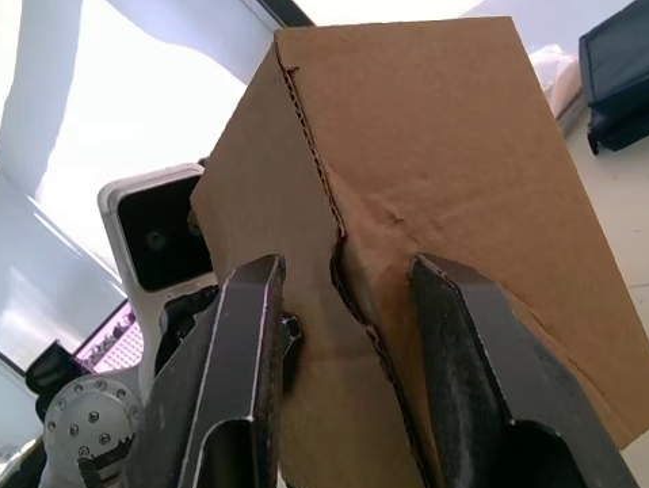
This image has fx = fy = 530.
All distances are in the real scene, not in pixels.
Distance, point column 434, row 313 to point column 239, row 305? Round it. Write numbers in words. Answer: Three centimetres
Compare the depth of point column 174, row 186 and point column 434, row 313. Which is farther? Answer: Point column 174, row 186
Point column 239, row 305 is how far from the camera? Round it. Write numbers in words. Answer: Seven centimetres
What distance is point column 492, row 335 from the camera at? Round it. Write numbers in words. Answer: Seven centimetres
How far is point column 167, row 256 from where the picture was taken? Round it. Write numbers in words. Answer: Twenty-one centimetres
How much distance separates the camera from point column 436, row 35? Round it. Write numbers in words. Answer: Twelve centimetres
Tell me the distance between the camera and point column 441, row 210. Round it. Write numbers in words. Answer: Eleven centimetres
